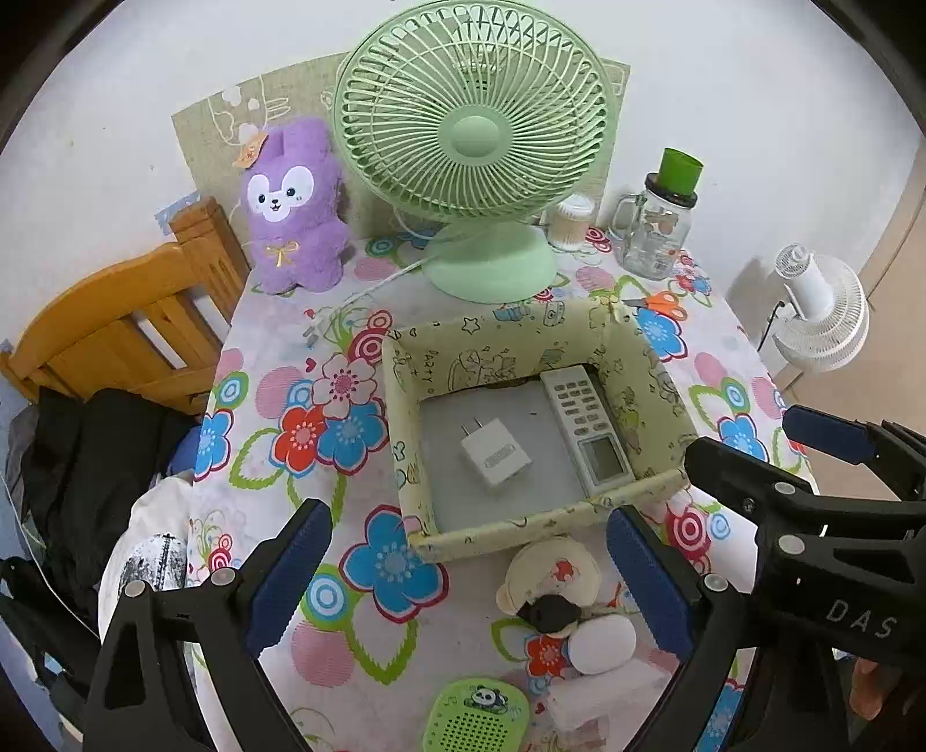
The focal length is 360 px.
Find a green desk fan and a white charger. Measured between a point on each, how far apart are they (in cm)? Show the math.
Green desk fan: at (474, 113), depth ≈ 17.8 cm
White charger: at (490, 448), depth ≈ 26.8 cm
Gap across the image ≈ 22.7 cm
Depth gap = 26.8 - 17.8 = 9.0 cm
Straight-line distance = √(gap across the image² + depth gap²) = √(22.7² + 9.0²) = 24.4 cm
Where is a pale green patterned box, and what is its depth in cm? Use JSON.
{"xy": [448, 356], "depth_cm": 26.9}
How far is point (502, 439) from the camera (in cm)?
27.1
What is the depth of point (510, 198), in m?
0.250
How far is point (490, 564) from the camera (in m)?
0.256
